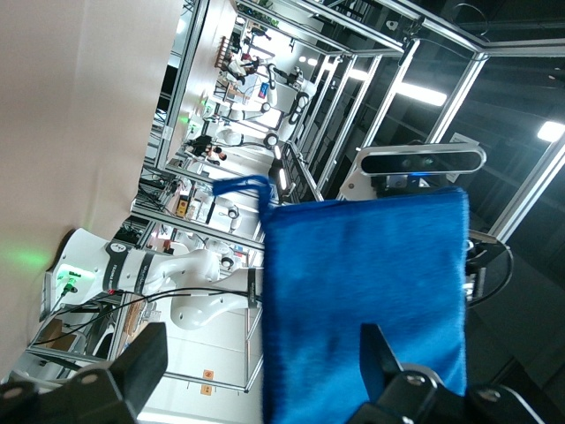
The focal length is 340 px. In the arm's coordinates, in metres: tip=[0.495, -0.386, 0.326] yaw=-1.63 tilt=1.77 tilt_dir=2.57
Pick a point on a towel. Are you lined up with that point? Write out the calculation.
Towel: pixel (371, 301)
Going straight down, the gripper lands at: (263, 345)
Offset right in the image ≈ 0.020 m
Offset up in the image ≈ -0.028 m (as if seen from straight overhead; perspective puts the point's pixel above the landing spot)
Image right, in the arm's axes = (cos(yaw), sin(yaw)) = (cos(-1.63), sin(-1.63)) = (-0.059, -0.998)
Image up, in the arm's axes = (-sin(yaw), cos(yaw)) = (0.998, -0.059)
Move = offset right * image right + offset up * image up = 0.020 * (-0.059, -0.998) + (-0.028) * (0.998, -0.059) = (-0.029, -0.018) m
Target = tip + move = (0.495, -0.386) + (-0.029, -0.018) = (0.466, -0.404) m
Length of the move = sqrt((-0.029)^2 + (-0.018)^2) = 0.034 m
Lined up (within 0.02 m)? 0.034 >= 0.02, so no
